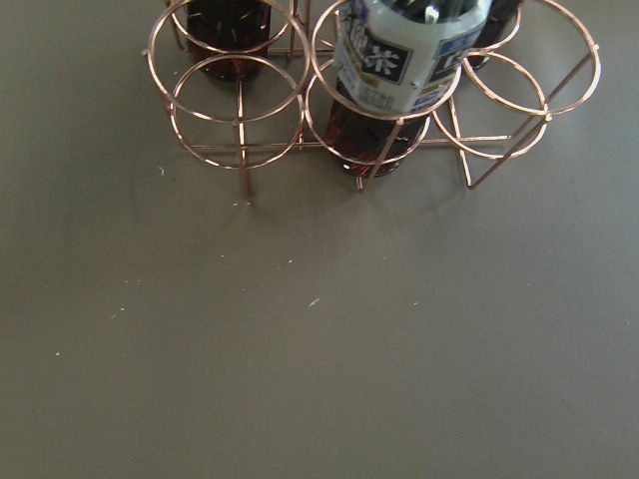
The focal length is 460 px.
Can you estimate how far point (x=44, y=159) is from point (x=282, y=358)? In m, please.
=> 0.230m
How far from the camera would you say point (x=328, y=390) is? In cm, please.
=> 32.3cm
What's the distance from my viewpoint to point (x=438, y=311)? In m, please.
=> 0.346m
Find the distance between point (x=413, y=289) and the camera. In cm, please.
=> 34.9cm
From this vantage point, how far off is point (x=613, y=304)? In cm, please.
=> 36.2cm
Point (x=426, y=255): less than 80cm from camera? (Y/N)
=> Y
